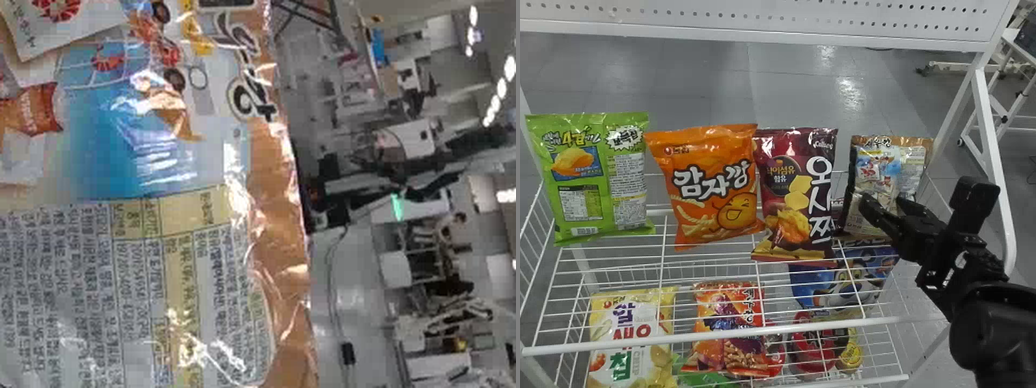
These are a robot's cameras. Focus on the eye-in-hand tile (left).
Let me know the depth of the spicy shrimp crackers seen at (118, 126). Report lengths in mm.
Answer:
163 mm
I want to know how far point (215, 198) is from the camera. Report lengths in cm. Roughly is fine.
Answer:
18 cm
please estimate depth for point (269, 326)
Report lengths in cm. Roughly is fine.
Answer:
20 cm
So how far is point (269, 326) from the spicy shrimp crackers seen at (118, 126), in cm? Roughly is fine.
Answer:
8 cm
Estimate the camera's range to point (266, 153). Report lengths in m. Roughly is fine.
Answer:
0.19 m
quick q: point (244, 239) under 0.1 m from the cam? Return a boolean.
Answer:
False
